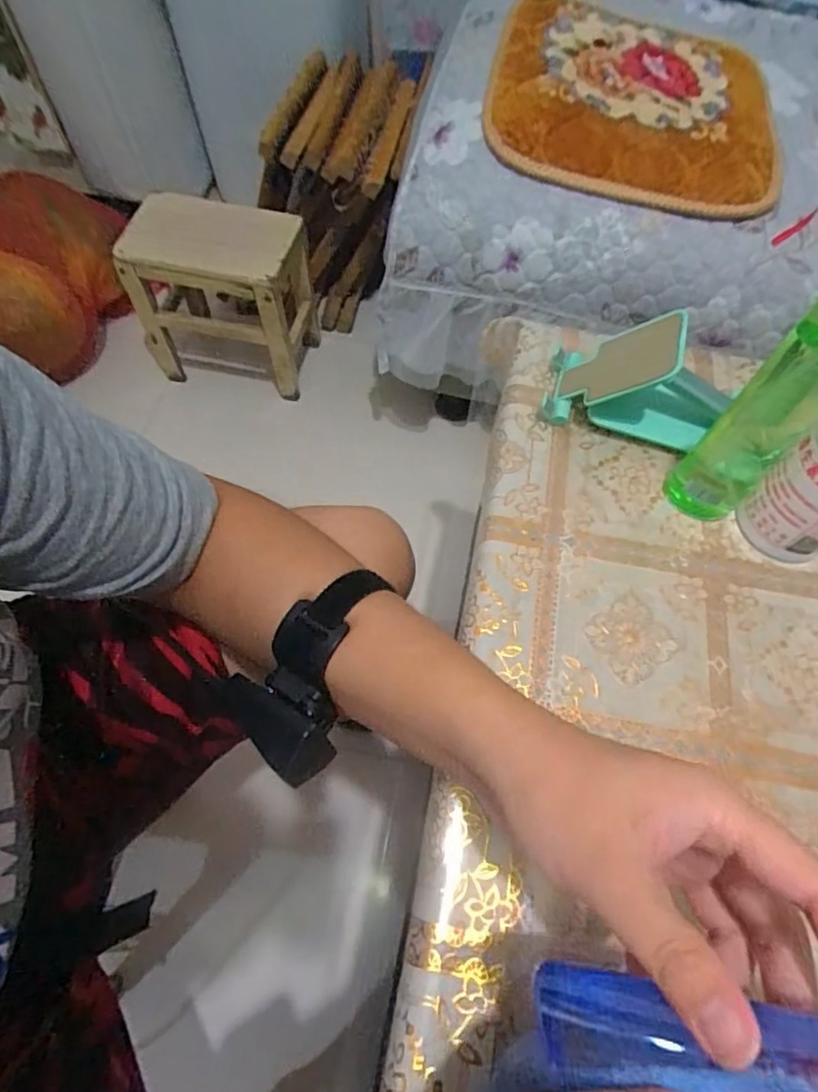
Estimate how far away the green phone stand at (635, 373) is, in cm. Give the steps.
Opposite edges: (542, 402), (731, 400)
Real size ≈ 13.6 cm
Apparent size = sqrt((731 - 542)^2 + (402 - 400)^2) = 189 px
Focal length ≈ 580 px
Depth = focal length * real size / apparent size = 580 * 13.6 / 189 = 41.7 cm
